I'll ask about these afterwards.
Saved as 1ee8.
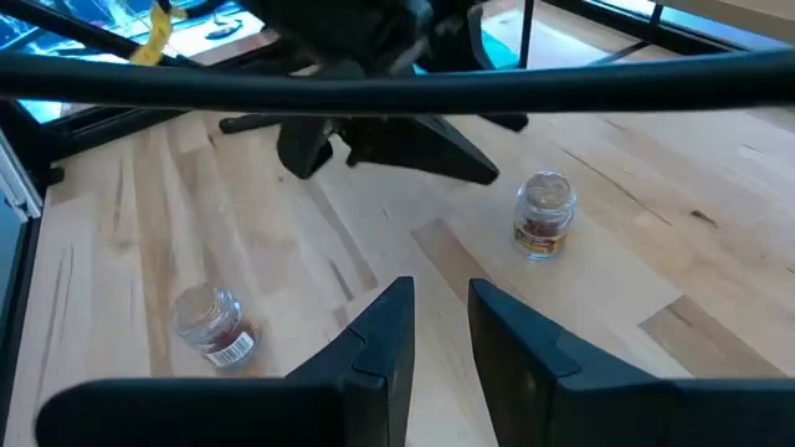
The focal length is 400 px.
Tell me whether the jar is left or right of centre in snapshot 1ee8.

right

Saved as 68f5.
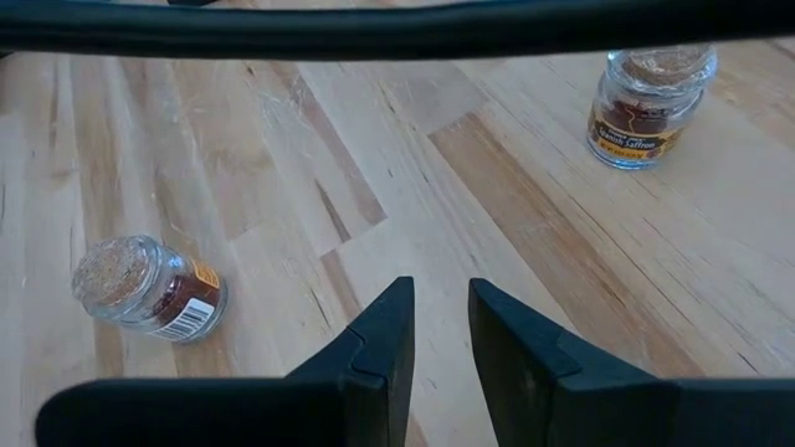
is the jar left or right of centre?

left

